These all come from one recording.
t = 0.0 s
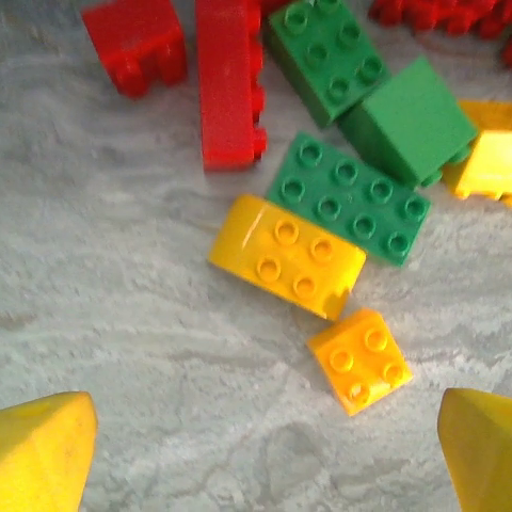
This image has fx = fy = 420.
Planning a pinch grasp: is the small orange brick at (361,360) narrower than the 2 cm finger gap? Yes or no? no
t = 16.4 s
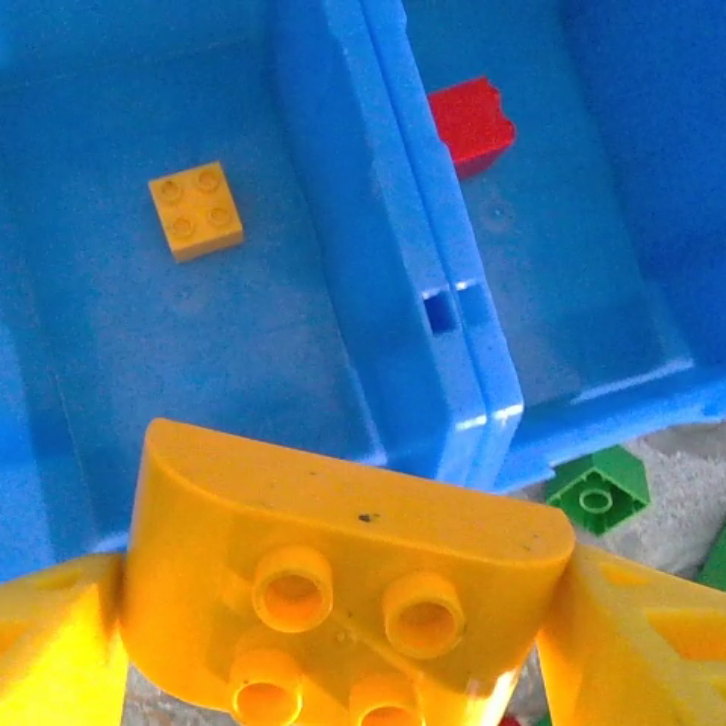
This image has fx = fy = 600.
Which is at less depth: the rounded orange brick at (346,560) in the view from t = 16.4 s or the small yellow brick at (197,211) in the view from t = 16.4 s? the rounded orange brick
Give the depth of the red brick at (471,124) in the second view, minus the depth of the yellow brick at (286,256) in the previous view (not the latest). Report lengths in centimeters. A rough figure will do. 9 cm
